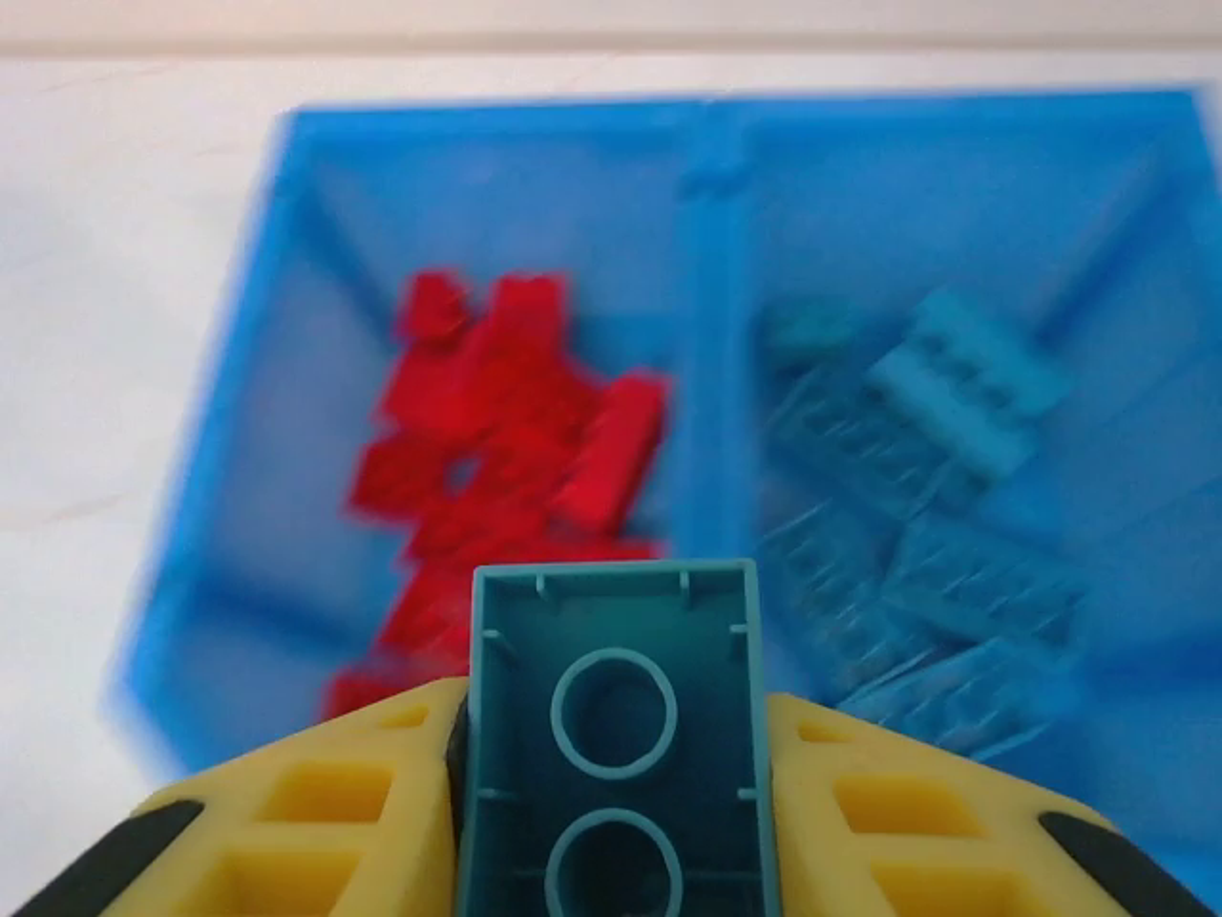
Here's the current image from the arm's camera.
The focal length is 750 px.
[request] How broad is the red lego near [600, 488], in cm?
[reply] 2.5cm
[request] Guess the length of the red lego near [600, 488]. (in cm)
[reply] 6.8cm
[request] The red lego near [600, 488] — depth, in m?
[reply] 0.286m
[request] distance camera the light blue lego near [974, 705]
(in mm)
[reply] 257mm
